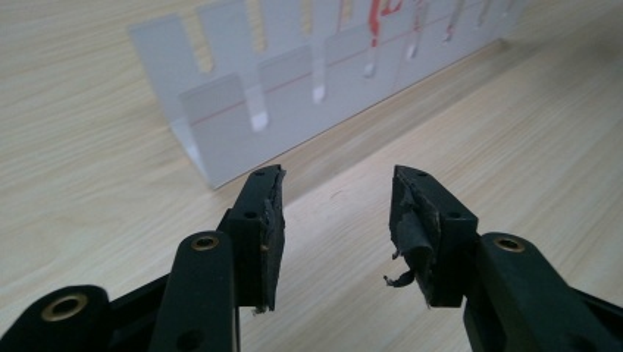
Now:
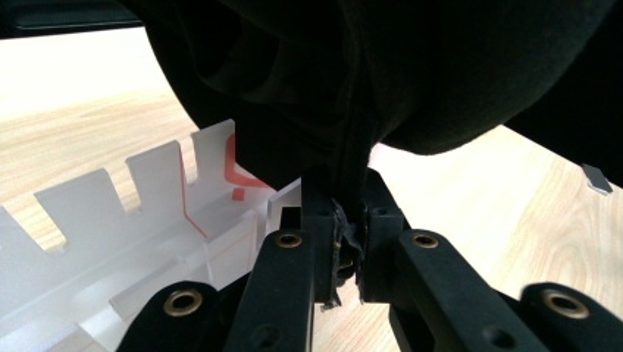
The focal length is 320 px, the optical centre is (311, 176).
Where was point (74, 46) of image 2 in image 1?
out of view
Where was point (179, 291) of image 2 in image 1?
on the gripper
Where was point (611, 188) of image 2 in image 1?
out of view
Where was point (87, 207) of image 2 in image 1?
[281, 16]
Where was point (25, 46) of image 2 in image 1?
out of view
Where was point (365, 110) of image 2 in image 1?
moved
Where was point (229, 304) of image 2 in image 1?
on the gripper
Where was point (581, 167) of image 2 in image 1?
out of view
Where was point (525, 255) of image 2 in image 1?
out of view
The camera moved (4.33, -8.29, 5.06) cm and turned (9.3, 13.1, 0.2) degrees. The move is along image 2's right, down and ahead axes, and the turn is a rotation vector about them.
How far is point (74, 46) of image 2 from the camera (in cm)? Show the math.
Same point in image 1: out of view, so can't triangulate
Depth by eye ≈ 35.1 cm
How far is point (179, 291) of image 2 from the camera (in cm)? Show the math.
Same point in image 1: it moves with the camera, so can't triangulate
Depth by eye ≈ 5.9 cm
